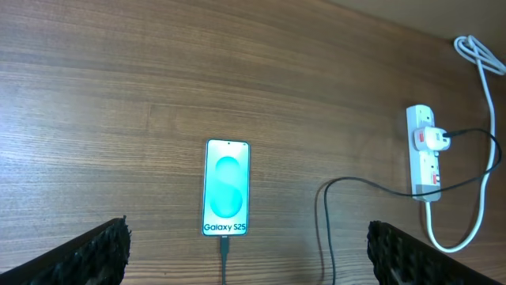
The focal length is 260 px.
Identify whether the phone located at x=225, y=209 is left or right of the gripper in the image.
left
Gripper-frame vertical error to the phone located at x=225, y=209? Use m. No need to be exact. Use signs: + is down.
0.19
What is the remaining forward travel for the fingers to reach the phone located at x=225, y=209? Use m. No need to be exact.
0.24
